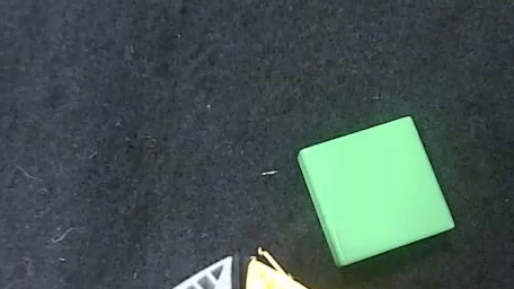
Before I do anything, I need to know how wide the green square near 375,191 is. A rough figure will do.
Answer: 4 cm
